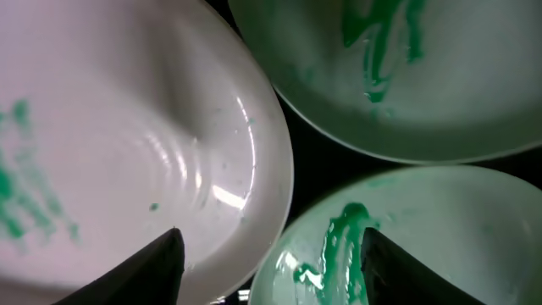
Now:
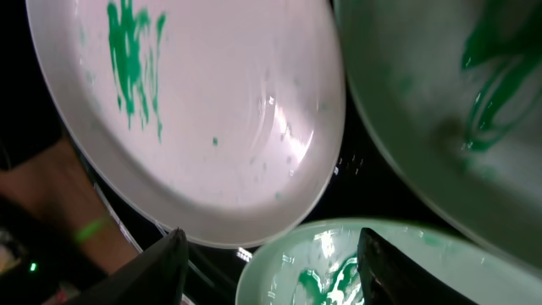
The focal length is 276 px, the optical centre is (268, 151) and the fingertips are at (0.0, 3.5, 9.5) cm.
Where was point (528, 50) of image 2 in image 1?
[382, 18]
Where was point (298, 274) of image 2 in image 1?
[292, 275]
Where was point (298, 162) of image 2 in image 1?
[251, 179]
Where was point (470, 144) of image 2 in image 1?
[371, 98]
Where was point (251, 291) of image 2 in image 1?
out of view
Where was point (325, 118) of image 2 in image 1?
[257, 128]
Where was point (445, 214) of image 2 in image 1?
[382, 156]
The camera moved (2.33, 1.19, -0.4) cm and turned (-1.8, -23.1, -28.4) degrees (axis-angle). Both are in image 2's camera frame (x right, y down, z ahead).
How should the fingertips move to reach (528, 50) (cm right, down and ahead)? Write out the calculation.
Match in image 1: (382, 18)
Lens distortion: small
With the camera's turn undone = (382, 18) rotated by (1.8, 23.1, 28.4) degrees = (633, 87)
Parallax in x = 633 - 528 = 105 px
Pixels from centre = 633 - 268 = 365 px
Depth = (focal length * move right - pixels from centre * move ahead) / parallax = (276 * 2.33 - 365 * (-0.4)) / 105 = (643.08 - (-146)) / 105 = 789.08 / 105 = 7.5 cm
Right of the camera = (x - centre x) * depth / focal length = (528 - 268) * 7.5 / 276 = 7.1 cm
Down from the camera = (y - centre y) * depth / focal length = (50 - 151) * 7.5 / 276 = -2.7 cm
From the fingertips = (right, down, depth) - fingertips = (7.1, -2.7, 7.5) - (0.0, 3.5, 9.5) = (7.1, -6.2, -2.0) cm
Between the fingers? no
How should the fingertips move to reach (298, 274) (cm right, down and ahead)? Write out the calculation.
Match in image 1: (292, 275)
Lens distortion: small
With the camera's turn undone = (292, 275) rotated by (1.8, 23.1, 28.4) degrees = (341, 298)
Parallax in x = 341 - 298 = 43 px
Pixels from centre = 341 - 268 = 73 px
Depth = (focal length * move right - pixels from centre * move ahead) / parallax = (276 * 2.33 - 73 * (-0.4)) / 43 = (643.08 - (-29.2)) / 43 = 672.28 / 43 = 15.6 cm
Right of the camera = (x - centre x) * depth / focal length = (298 - 268) * 15.6 / 276 = 1.7 cm
Down from the camera = (y - centre y) * depth / focal length = (274 - 151) * 15.6 / 276 = 7.0 cm
From the fingertips = (right, down, depth) - fingertips = (1.7, 7.0, 15.6) - (0.0, 3.5, 9.5) = (1.7, 3.5, 6.1) cm
Between the fingers? no
